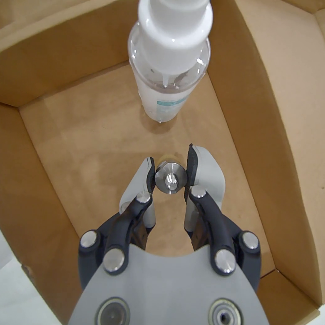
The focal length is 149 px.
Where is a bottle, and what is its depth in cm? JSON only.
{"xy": [169, 77], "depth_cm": 6.7}
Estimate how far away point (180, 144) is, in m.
0.167
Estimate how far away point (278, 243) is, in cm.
16.9
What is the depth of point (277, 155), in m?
0.123
